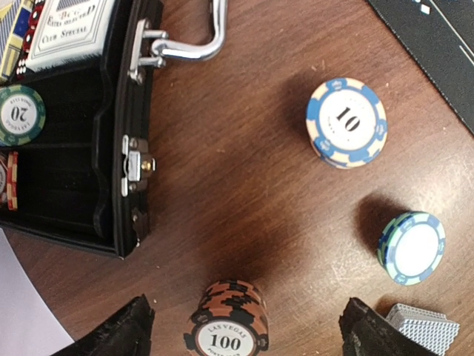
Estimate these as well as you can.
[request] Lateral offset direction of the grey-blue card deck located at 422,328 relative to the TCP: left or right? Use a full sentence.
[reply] To bring the tool in line with the grey-blue card deck located at 422,328, nudge it right.
